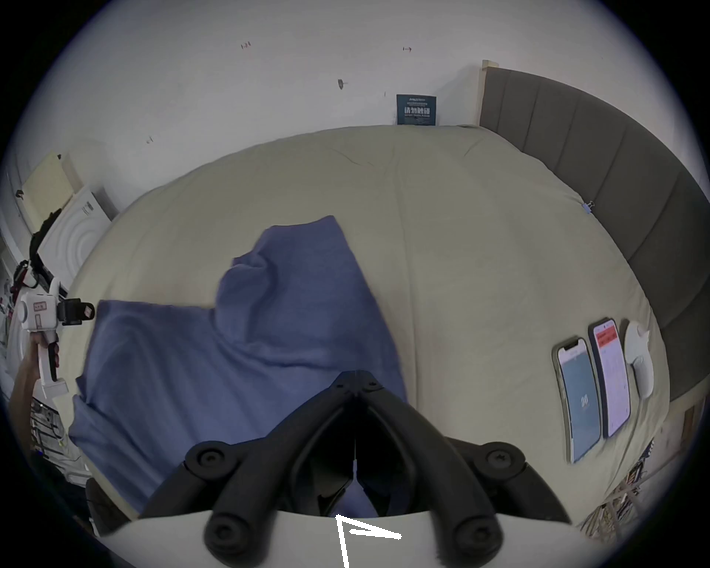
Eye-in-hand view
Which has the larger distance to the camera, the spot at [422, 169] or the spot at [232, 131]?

The spot at [232, 131].

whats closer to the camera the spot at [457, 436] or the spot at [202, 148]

The spot at [457, 436].

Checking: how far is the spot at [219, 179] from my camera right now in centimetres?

47 centimeters.

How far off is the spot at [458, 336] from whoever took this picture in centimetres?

19 centimeters.

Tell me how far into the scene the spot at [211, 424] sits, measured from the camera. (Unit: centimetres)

15 centimeters.

